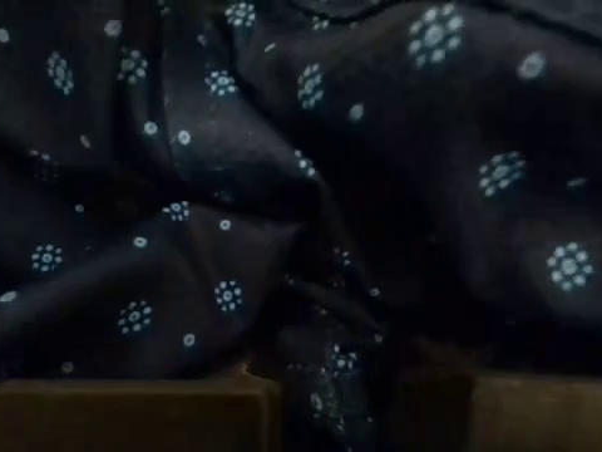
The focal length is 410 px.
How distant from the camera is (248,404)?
3.5 centimetres

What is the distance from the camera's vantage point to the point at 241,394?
0.114 ft

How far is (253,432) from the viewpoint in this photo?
0.036m

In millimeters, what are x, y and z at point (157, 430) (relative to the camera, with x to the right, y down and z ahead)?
(-13, 18, 35)

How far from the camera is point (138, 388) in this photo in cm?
3.4

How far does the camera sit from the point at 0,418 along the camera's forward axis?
0.111ft

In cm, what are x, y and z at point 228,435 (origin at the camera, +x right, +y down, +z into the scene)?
(-0.7, 1.9, 3.6)

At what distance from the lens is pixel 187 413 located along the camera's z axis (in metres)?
0.035

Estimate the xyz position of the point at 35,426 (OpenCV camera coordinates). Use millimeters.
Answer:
(-24, 18, 34)

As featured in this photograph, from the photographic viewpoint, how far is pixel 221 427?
36 millimetres

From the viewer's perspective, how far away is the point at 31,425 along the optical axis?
34 millimetres

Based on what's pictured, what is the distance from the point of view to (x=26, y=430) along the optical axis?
1.36 inches
